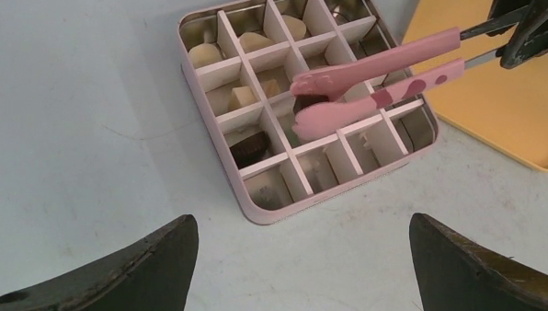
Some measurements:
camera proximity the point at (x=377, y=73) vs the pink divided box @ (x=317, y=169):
the point at (x=377, y=73)
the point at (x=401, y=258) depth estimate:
35.4cm
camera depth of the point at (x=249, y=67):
33.3cm
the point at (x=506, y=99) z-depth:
42.5cm
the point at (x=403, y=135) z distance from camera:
38.3cm
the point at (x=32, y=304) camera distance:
7.1cm
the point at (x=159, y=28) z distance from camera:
39.4cm
